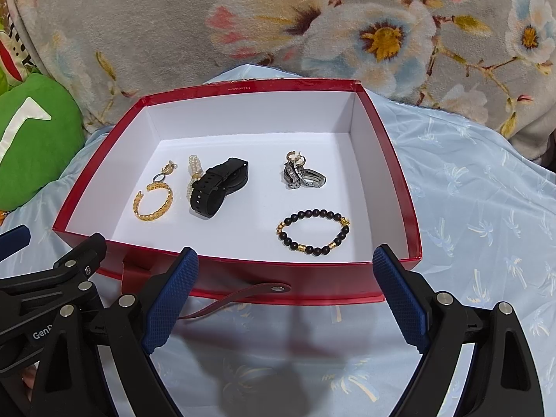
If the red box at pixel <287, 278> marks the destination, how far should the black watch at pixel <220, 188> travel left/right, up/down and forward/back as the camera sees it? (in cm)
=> right: 7.6; down: 6.0; back: 11.3
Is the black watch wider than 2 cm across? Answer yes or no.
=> Yes.
